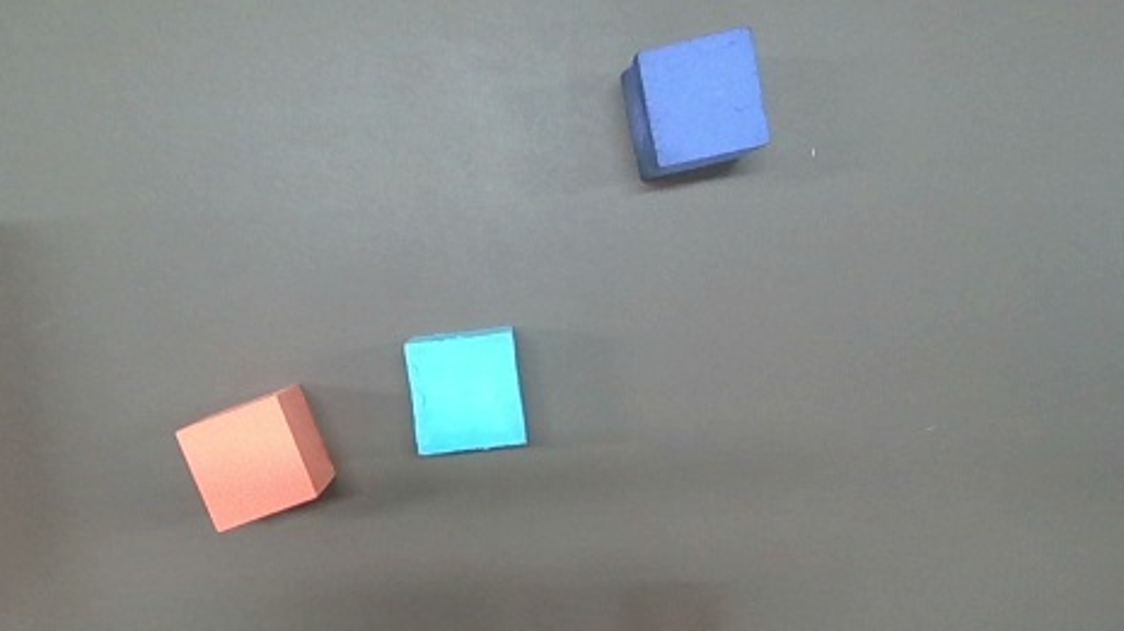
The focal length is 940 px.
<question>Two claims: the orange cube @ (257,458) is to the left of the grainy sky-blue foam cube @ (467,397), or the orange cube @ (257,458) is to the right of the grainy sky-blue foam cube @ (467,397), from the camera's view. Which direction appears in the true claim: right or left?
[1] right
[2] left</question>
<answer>2</answer>
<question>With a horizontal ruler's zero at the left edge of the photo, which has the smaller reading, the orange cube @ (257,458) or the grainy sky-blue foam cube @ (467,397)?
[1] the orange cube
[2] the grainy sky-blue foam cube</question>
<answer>1</answer>
